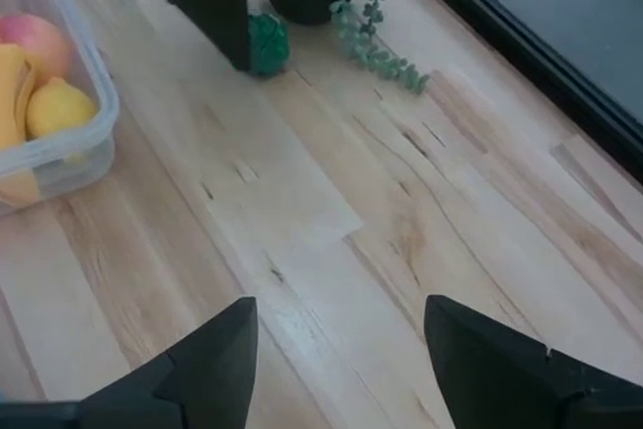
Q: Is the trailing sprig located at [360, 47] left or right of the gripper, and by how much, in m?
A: 0.039 to the right
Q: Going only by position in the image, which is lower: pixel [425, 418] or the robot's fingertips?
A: Pixel [425, 418].
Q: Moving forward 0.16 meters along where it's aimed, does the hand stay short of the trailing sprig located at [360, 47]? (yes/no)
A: Yes.
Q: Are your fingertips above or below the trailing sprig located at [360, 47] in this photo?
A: Below.
